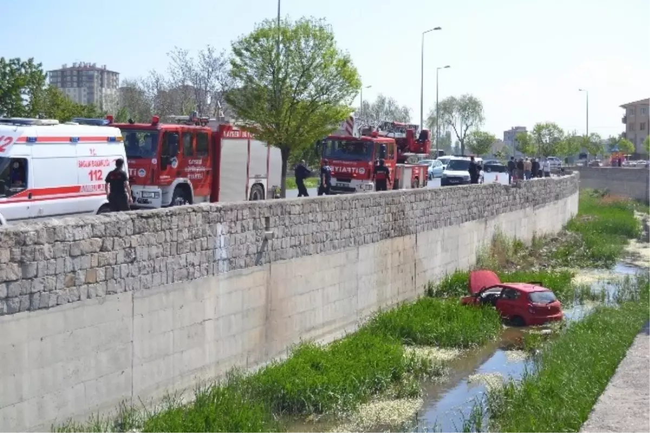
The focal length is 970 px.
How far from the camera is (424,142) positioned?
40.3 meters

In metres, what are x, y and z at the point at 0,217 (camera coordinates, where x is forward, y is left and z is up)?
(14.81, 4.95, -0.02)

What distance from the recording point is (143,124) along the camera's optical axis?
2417 centimetres

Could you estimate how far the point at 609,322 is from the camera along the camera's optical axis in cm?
1991

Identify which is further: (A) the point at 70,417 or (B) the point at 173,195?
(B) the point at 173,195

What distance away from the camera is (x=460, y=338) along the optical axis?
20422 millimetres

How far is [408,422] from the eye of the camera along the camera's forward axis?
14828 millimetres

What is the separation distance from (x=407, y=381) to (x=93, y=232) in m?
6.88

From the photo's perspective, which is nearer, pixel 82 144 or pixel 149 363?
pixel 149 363

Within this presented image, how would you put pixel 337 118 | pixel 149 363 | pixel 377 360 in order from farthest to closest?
pixel 337 118
pixel 377 360
pixel 149 363

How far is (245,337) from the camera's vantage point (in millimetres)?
16203

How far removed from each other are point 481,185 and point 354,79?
5492 mm

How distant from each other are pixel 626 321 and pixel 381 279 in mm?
5640

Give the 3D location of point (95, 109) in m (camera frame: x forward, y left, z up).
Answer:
(51.34, 12.14, 5.65)

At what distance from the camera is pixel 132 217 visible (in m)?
13.4

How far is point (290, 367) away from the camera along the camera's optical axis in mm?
15781

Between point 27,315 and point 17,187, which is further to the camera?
point 17,187

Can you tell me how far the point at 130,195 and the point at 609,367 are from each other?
10.9 metres

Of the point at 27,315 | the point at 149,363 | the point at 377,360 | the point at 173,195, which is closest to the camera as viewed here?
the point at 27,315

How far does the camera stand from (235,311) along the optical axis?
16.0m

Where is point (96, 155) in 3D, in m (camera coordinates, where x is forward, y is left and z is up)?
(20.41, 4.80, 1.29)

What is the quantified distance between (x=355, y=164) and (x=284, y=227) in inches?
646

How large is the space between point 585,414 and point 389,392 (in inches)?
196
